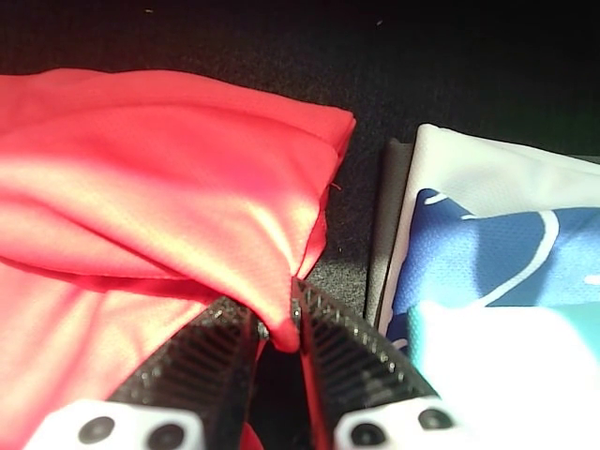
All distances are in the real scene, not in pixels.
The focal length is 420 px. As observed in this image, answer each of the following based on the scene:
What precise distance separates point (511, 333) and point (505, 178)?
2.53 inches

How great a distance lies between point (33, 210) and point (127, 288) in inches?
1.45

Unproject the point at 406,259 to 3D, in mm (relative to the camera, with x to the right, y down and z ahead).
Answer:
(37, 14, 144)

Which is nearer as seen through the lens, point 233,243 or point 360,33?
point 233,243

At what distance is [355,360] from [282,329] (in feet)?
0.095

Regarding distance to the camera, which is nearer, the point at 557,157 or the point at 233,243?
the point at 233,243

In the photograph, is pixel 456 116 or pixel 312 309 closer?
pixel 312 309

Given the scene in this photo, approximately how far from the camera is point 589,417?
112mm

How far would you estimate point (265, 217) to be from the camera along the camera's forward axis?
0.130 metres

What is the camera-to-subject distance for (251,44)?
173mm

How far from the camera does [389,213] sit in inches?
6.68

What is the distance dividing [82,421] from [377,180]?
135 mm

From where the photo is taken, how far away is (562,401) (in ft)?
0.369

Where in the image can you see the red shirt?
(170, 187)

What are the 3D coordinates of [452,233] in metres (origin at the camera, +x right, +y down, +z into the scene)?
(0.048, 0.005, 0.132)

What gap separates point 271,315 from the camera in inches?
4.67

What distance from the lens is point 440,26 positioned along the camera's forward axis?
0.582ft

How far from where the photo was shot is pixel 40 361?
0.138 metres
